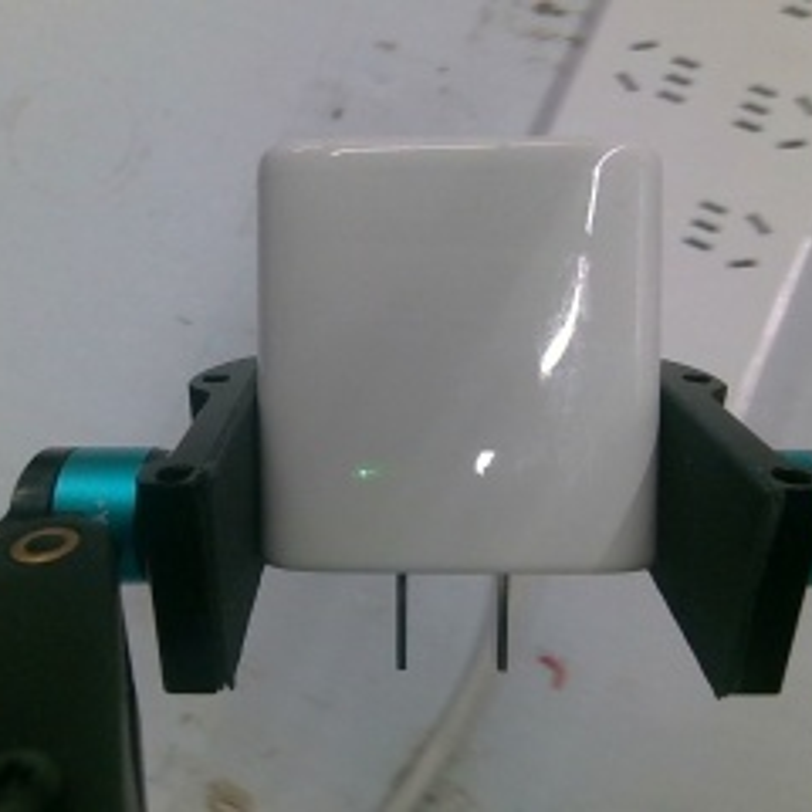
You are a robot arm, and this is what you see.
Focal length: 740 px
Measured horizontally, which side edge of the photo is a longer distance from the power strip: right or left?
left
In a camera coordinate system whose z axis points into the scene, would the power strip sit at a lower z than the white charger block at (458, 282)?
no
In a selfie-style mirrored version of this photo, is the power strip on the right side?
no
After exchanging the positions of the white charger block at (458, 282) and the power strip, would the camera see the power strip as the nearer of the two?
yes
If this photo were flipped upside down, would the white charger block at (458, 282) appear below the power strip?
no
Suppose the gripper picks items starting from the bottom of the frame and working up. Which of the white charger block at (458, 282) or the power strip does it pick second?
the power strip
